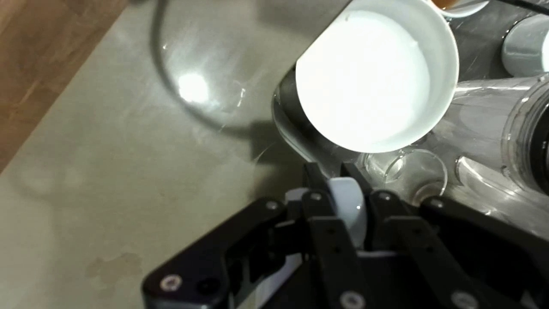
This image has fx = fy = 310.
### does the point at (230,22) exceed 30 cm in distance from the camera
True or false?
false

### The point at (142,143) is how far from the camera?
I'd estimate 20.6 cm.

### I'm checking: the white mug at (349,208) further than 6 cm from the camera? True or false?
true

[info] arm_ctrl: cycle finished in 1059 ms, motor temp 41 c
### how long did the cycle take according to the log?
1059 ms

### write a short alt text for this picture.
a black gripper reaches toward a white cup and some clear containers on a shiny grey surface.

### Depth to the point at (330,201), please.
The depth is 12.8 cm.

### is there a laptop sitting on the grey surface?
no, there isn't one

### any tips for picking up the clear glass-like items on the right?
grip gently and avoid knocking the neighbours

